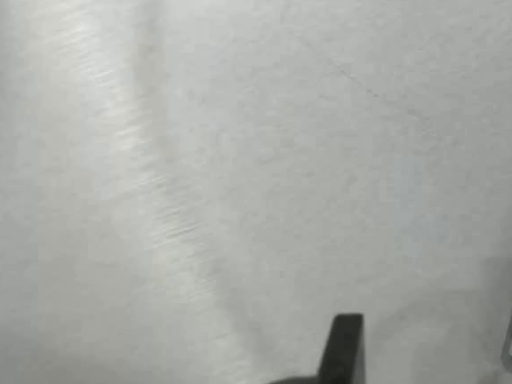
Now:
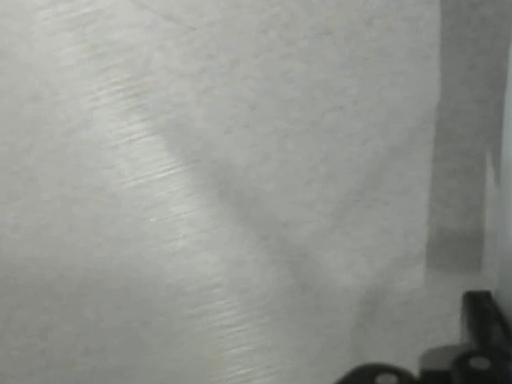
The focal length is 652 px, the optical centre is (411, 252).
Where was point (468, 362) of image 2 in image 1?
on the gripper
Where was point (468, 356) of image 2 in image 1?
on the gripper
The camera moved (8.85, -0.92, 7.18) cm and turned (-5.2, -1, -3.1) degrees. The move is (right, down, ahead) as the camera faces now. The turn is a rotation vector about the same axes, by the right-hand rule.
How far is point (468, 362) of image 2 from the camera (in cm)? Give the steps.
Match in image 1: it moves with the camera, so can't triangulate
Estimated depth ≈ 12.8 cm
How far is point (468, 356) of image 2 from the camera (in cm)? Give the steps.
Match in image 1: it moves with the camera, so can't triangulate
Estimated depth ≈ 12.9 cm
